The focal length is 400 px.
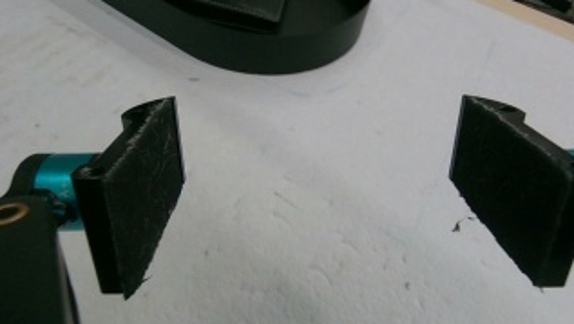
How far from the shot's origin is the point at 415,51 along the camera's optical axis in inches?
10.90

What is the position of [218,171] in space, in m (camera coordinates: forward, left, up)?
(0.195, 0.034, -0.004)

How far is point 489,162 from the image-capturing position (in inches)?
3.77

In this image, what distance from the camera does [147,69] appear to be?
0.231 meters

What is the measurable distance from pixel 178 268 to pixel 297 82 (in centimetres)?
13.1

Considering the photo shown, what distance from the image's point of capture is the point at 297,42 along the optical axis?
225 millimetres

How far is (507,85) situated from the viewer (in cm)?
26.6

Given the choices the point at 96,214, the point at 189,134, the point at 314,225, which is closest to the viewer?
the point at 96,214

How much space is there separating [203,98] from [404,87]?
12.7 centimetres

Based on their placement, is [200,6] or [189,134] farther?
[200,6]

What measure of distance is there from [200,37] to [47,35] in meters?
0.098

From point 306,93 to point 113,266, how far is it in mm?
177

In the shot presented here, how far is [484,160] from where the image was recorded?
0.321 ft

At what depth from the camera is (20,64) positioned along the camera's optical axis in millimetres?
221

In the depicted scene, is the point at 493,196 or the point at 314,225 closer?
the point at 493,196

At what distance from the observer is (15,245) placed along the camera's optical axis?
60 millimetres

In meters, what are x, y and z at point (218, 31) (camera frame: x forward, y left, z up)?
(0.220, 0.039, 0.074)

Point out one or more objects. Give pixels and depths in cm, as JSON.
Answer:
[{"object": "tray", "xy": [301, 47], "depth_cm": 23.0}]
